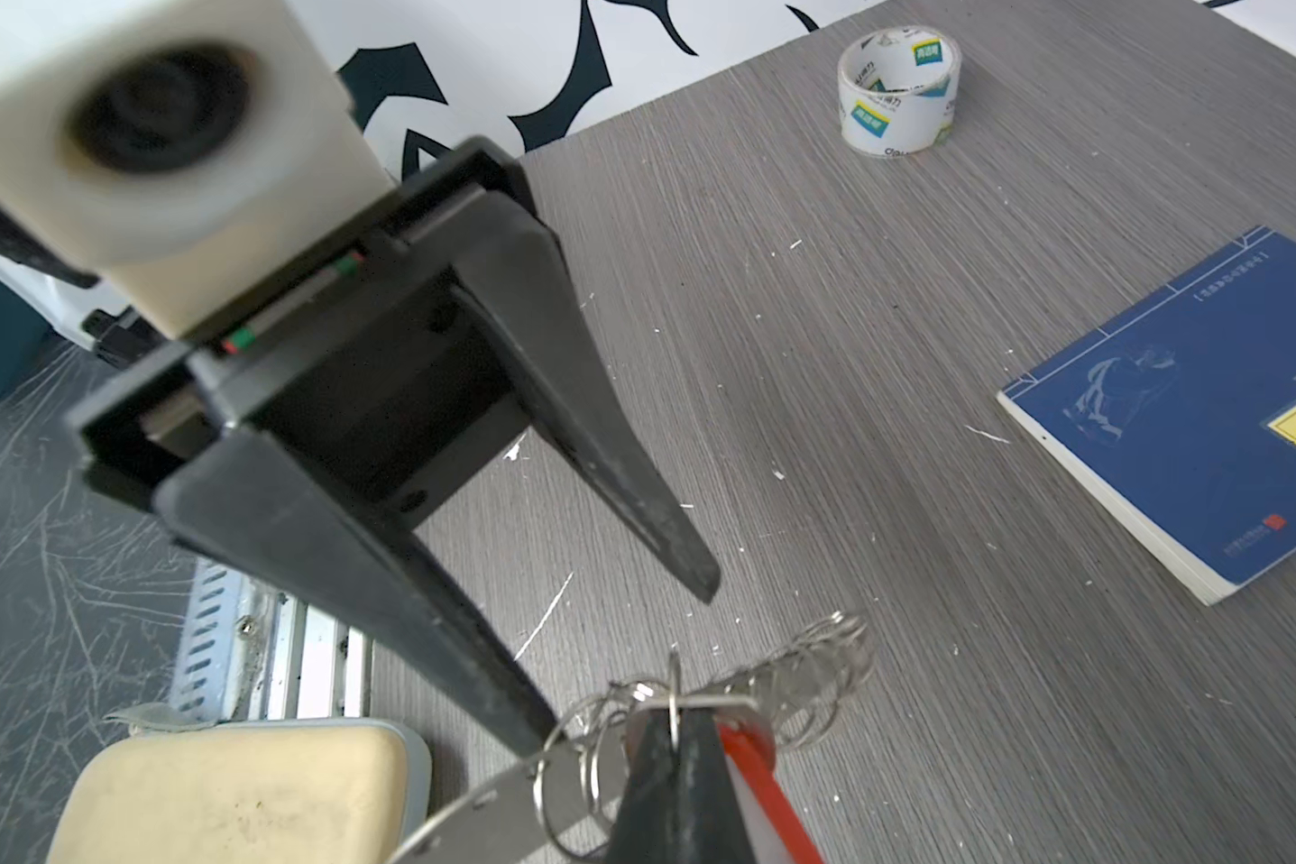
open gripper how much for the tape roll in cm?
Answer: 8.2
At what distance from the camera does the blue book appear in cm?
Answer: 29.9
